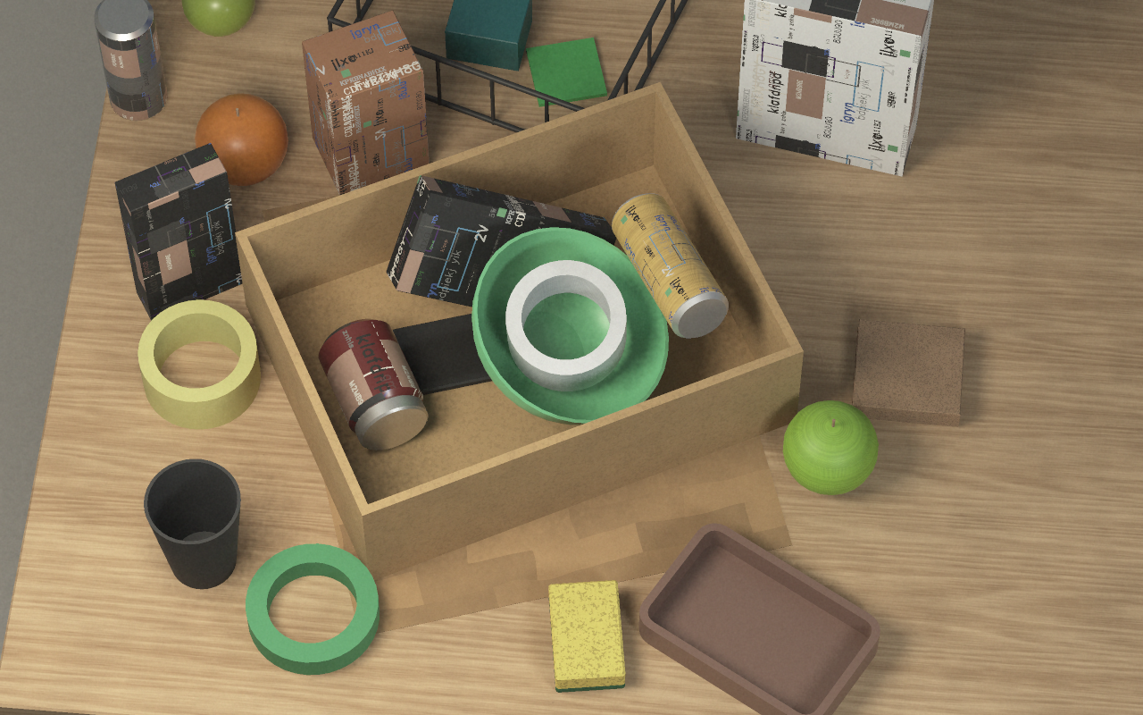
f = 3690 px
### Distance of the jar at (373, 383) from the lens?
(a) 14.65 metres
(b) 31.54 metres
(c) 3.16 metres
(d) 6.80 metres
c

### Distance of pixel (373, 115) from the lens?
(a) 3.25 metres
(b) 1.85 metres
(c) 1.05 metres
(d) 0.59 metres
a

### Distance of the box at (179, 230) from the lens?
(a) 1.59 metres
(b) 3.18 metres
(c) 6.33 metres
b

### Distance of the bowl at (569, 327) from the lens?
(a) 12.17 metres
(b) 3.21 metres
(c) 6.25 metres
b

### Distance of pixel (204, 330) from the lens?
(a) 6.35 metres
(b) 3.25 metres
b

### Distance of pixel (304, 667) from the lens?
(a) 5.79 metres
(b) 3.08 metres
b

